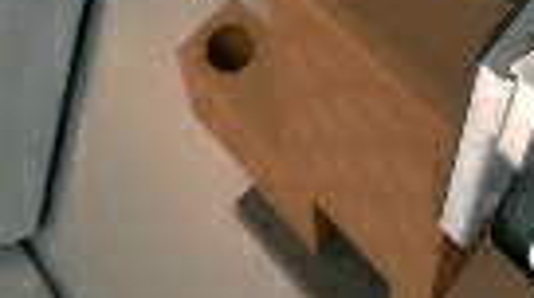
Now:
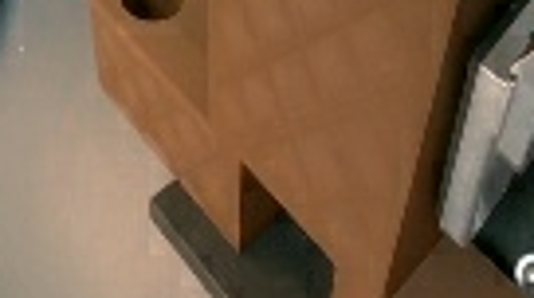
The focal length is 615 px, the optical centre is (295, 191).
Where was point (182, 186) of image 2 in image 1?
[261, 192]
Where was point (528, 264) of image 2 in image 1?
out of view
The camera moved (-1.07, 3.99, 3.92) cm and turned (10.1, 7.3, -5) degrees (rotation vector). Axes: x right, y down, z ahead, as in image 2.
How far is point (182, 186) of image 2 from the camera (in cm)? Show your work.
Same point in image 1: (261, 192)
Lens distortion: small
Without the rotation = (261, 192) rotated by (-10.1, -7.3, 5) degrees = (175, 296)
Shift in y = 296 - 186 = 110 px
Pixels from centre = 296 - 191 = 105 px
Depth = (focal length · move down - pixels from centre · move ahead) / shift = (615 · 3.99 - 105 · 3.92) / 110 = (2453.85 - 411.6) / 110 = 2042.25 / 110 = 18.6 cm
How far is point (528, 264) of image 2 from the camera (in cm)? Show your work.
Same point in image 1: out of view, so can't triangulate
Estimated depth ≈ 15.8 cm
